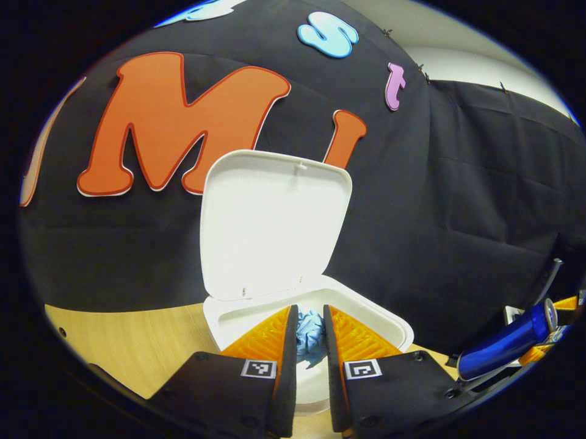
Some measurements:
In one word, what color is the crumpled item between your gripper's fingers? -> Blue
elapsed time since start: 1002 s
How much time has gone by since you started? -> 1002 seconds have gone by since I started.
Give the depth of the open white plastic bin at (376, 317) relative to the camera. Use centimeters. -> The camera is 23.8cm from the open white plastic bin at (376, 317).
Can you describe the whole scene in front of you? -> I'm looking at an open white container with a hinged lid on a light wooden surface, with my gripper reaching over it toward a crumpled light blue item. Behind it hangs a black cloth decorated with colorful letters, including a big orange M. A shiny blue cylindrical object is off to the right.
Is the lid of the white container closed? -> No, it's open.
